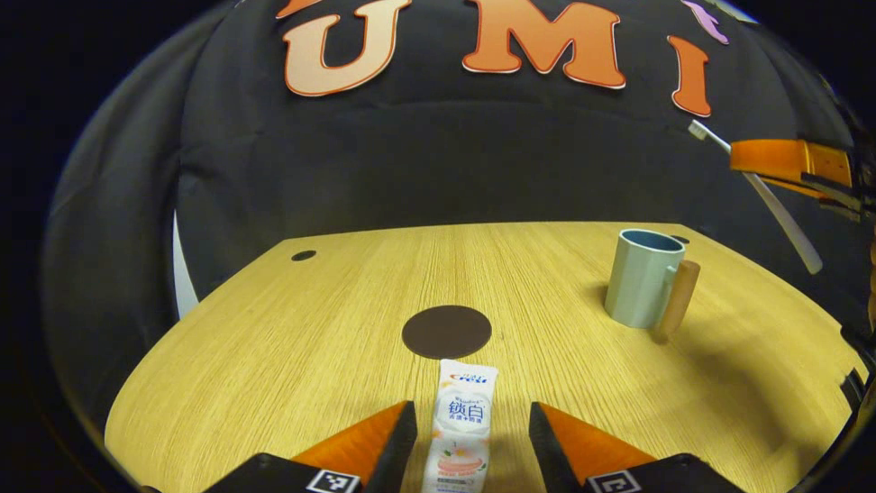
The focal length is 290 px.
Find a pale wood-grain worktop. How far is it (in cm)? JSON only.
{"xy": [275, 348], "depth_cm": 26.9}
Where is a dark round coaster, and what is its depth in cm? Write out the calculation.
Position in the image: (445, 332)
Endpoints: (402, 332), (491, 332)
Size in pixels = 491 - 402 = 89 px
Actual size ≈ 9.6 cm
Distance from the camera = focal length * actual size / size in pixels = 290 * 9.6 / 89 = 31.3 cm
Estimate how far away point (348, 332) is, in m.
0.30
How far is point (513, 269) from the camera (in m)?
0.44
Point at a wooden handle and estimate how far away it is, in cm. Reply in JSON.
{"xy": [679, 297], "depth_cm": 22.0}
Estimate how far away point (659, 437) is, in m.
0.16
